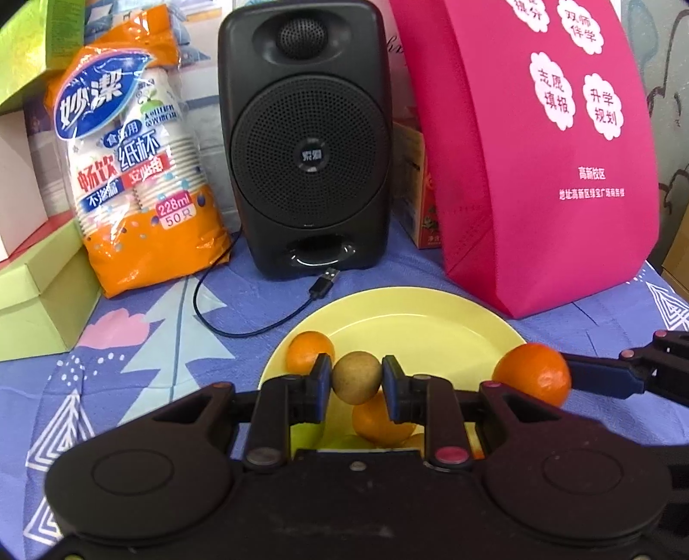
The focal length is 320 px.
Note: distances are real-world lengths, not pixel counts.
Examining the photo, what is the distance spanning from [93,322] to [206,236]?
0.15m

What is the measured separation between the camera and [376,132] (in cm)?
21.6

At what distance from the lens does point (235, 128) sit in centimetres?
19.5

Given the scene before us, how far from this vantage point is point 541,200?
205 mm

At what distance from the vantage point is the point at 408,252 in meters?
0.31

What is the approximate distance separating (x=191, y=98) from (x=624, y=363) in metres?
0.40

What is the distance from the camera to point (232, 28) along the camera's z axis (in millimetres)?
154

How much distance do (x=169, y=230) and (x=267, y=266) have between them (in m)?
0.10

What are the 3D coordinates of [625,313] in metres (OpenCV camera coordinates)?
(0.277, 0.031, 0.242)

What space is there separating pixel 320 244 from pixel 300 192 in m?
0.06

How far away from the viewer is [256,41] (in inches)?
6.47

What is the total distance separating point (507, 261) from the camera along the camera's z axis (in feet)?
0.65

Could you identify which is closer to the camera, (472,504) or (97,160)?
(472,504)

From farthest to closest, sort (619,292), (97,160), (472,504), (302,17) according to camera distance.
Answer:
(619,292) → (97,160) → (302,17) → (472,504)

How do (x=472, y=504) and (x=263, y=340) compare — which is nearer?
(x=472, y=504)

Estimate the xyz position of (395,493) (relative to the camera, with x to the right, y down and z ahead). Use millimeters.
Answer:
(7, 38, 49)

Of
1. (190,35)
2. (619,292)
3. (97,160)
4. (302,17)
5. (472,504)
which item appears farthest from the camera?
(619,292)

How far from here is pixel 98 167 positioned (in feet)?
0.66

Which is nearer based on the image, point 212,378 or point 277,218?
point 212,378

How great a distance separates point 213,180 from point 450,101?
0.849 ft

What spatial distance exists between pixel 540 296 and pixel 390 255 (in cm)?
14.4

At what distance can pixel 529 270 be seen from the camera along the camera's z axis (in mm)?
212

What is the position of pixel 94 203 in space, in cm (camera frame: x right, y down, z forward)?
(-23.4, -7.2, 20.9)
